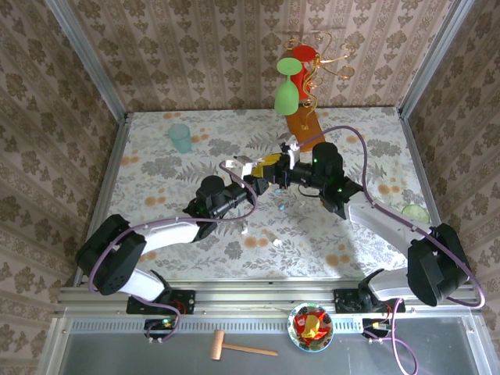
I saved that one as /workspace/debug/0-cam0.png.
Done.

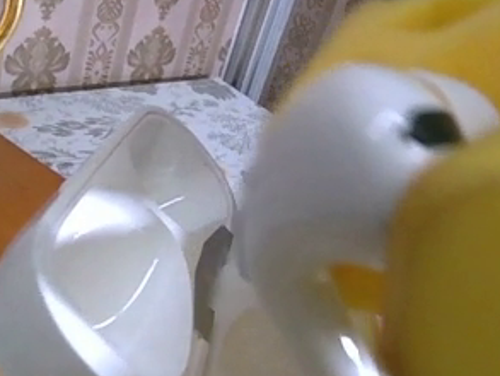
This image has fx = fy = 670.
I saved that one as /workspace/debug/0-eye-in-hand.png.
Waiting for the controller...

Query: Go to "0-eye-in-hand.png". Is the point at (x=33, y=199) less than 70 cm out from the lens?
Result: yes
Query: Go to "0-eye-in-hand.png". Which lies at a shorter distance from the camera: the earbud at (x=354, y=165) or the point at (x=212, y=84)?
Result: the earbud at (x=354, y=165)
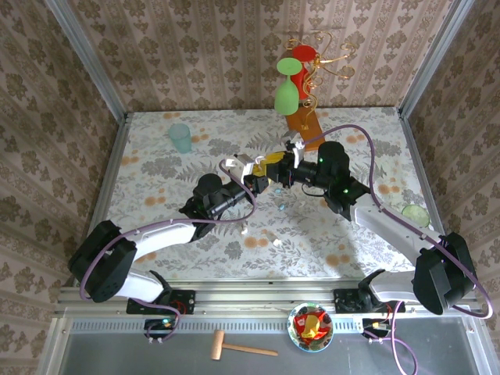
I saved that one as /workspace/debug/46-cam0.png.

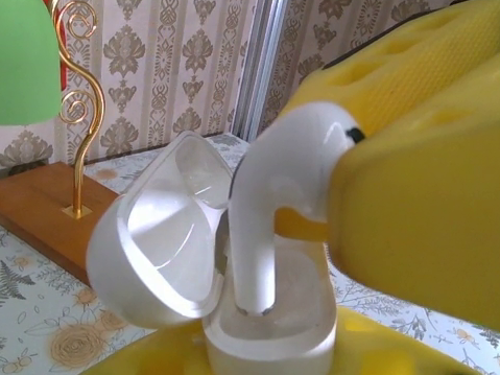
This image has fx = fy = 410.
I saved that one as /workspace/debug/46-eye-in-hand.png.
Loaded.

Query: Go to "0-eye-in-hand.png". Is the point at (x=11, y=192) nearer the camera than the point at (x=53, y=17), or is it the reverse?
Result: the point at (x=11, y=192)
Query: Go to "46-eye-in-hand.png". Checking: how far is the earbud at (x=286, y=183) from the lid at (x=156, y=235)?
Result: 2.6 cm
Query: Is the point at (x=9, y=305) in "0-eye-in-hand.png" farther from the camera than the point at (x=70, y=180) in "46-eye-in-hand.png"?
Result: no
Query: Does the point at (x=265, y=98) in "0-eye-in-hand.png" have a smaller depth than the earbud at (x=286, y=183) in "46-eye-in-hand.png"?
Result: no
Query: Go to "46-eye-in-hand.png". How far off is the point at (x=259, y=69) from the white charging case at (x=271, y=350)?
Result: 76.8 cm
